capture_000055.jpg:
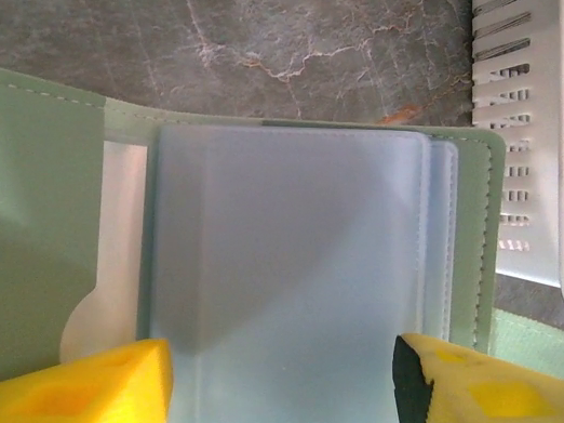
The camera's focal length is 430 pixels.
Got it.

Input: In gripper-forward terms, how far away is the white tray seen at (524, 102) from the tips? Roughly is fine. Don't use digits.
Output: nine centimetres
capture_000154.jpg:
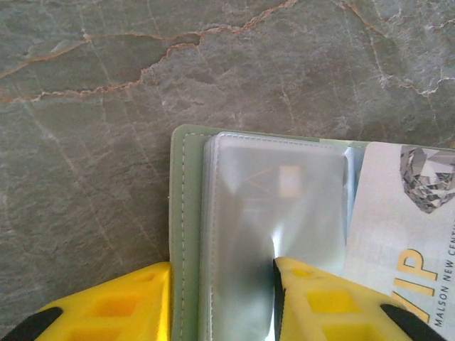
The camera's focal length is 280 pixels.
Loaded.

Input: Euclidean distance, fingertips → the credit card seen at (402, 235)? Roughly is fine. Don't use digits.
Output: six centimetres
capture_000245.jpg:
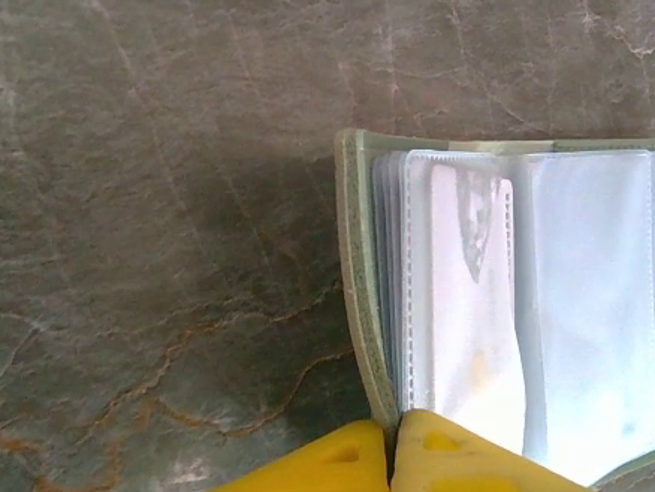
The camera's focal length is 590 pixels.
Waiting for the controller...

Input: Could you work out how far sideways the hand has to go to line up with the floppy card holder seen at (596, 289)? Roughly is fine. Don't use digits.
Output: right: six centimetres
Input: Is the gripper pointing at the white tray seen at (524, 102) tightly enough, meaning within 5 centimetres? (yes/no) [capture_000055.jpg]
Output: no
